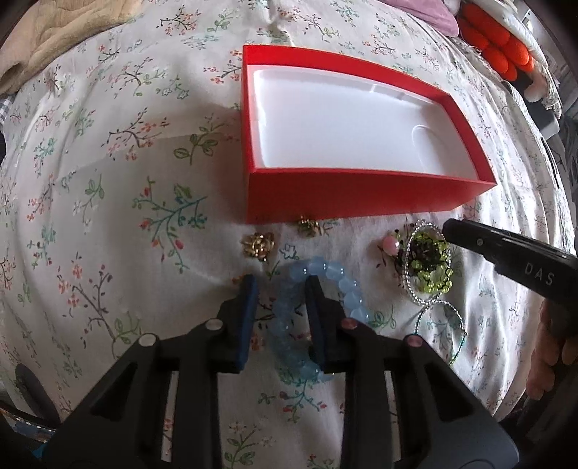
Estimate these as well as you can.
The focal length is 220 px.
Query: With x set to the pink bead at (390, 245)'s center column, would img[:, :x] contain the gold charm at (257, 245)'s center?
(A) yes (B) no
Result: A
Query: Sweeping your eyes right to left across the picture, which one do you see second, the pink bead at (390, 245) or the gold charm at (257, 245)?
(A) the gold charm (B) the pink bead
Result: A
